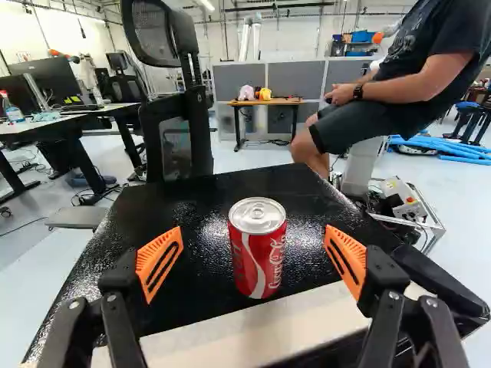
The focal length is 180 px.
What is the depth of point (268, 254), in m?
0.166
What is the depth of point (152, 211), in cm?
34.9
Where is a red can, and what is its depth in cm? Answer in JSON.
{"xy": [256, 218], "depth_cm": 16.8}
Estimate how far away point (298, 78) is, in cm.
267.0
